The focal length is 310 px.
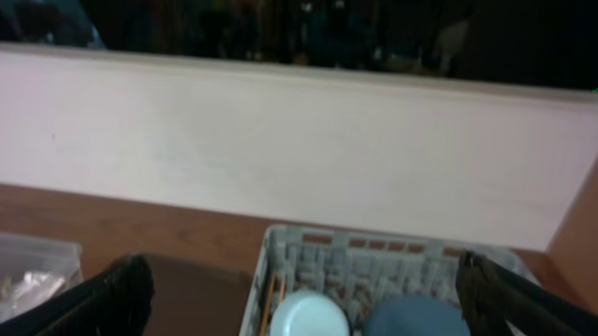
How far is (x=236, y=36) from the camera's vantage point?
69.6 cm

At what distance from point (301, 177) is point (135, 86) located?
1.432 ft

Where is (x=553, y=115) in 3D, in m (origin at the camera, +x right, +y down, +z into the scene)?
(0.510, -0.105, 0.618)

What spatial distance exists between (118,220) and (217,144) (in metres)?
0.314

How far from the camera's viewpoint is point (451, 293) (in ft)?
1.992

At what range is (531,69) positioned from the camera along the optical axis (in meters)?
0.662

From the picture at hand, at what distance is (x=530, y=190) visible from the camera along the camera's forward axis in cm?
69.1

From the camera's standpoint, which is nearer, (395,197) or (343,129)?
(343,129)

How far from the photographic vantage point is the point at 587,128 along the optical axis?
62.1 cm

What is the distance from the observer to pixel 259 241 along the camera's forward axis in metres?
0.733

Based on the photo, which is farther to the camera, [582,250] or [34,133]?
[34,133]

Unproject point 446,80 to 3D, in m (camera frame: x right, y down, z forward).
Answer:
(0.311, -0.185, 0.652)

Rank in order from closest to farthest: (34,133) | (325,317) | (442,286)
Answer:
1. (325,317)
2. (442,286)
3. (34,133)

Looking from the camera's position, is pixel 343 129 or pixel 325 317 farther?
pixel 343 129

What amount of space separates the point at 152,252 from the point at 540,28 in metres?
0.943

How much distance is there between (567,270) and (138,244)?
96.6 cm

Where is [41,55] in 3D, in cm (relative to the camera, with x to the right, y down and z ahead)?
(-59.7, -26.0, 70.7)

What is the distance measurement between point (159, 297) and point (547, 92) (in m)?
0.868

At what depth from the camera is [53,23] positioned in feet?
2.348

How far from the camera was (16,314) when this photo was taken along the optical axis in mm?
469

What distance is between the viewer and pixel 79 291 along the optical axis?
0.232 feet

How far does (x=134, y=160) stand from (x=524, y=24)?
0.941 metres

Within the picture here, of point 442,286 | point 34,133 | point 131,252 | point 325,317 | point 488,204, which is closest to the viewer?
point 325,317
